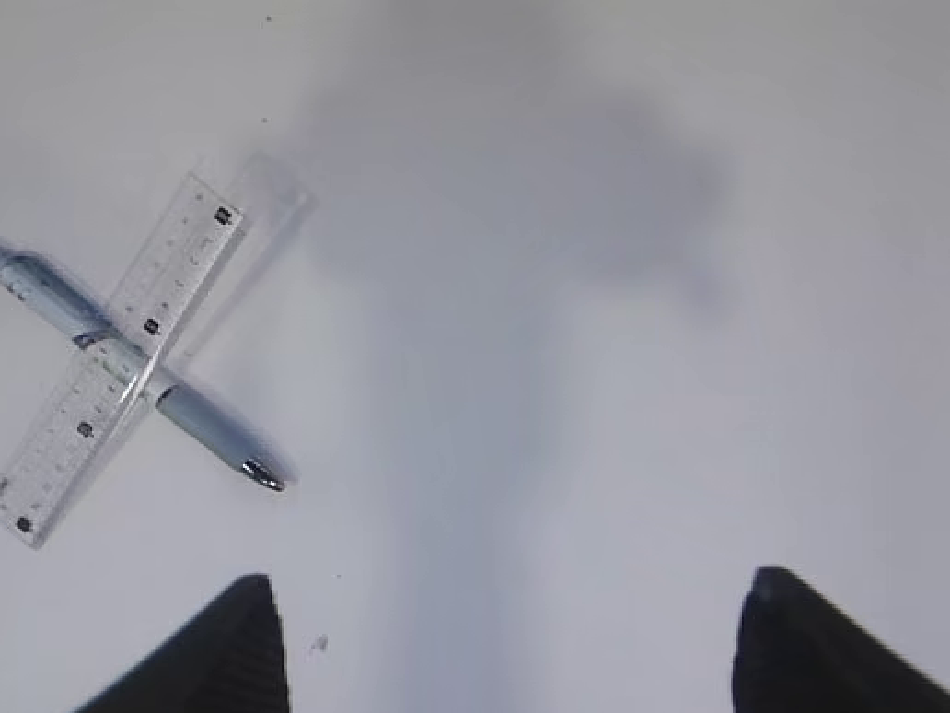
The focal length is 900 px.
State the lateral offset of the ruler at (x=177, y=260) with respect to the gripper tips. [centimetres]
left by 11.2 cm
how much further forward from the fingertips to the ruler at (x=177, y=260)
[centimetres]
22.0 cm
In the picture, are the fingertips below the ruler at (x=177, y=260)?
yes
